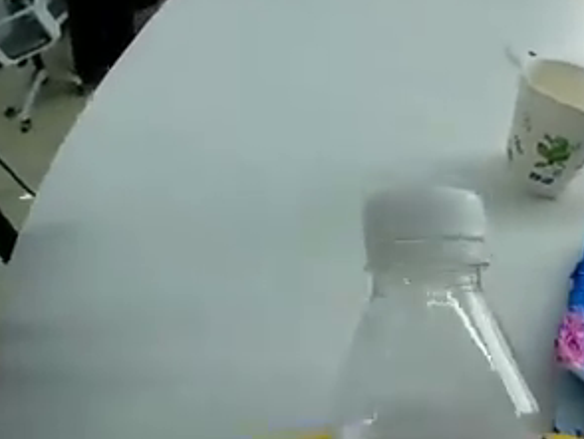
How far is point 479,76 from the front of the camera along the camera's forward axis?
360 millimetres

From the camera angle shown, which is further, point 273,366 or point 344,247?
point 344,247

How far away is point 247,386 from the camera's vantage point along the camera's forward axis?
19.4 centimetres

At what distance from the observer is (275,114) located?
0.331 m

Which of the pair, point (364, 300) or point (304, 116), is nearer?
point (364, 300)

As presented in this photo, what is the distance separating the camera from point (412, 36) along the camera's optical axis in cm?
41.7

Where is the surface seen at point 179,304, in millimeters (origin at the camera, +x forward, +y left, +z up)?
(228, 65, -45)

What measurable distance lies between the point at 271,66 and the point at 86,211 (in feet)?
0.690

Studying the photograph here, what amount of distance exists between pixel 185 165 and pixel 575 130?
0.855 ft

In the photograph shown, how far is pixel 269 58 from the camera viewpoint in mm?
394

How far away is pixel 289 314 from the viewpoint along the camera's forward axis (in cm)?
21.6

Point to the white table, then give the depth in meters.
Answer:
(249, 161), 0.296 meters

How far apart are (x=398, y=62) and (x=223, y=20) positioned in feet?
0.769

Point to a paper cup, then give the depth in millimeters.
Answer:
(559,124), 204 millimeters

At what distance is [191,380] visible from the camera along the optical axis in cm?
19.9

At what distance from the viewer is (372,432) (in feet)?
0.255

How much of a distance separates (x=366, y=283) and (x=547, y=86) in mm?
173

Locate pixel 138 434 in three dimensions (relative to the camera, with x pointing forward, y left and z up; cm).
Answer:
(18.3, 8.6, -10.0)

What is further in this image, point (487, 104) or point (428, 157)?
point (487, 104)
